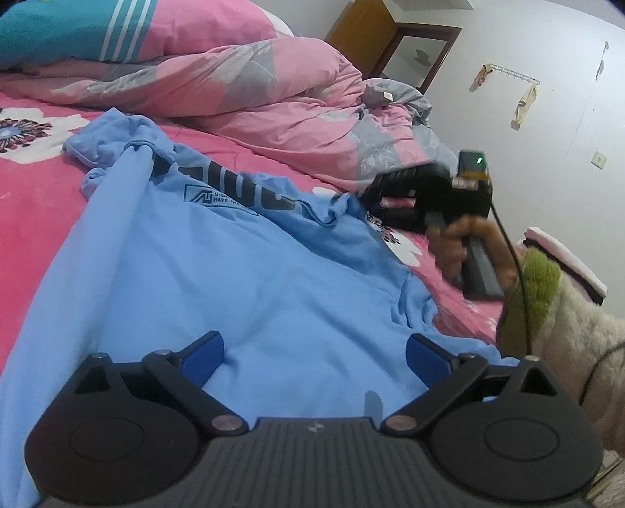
The range from the camera to the surface at x=259, y=372 is 138 mm.
From the lens, the surface at x=468, y=122 is about 1759 mm away.
The straight-line distance between the surface at x=259, y=372 and the surface at x=153, y=68 is 512 mm.
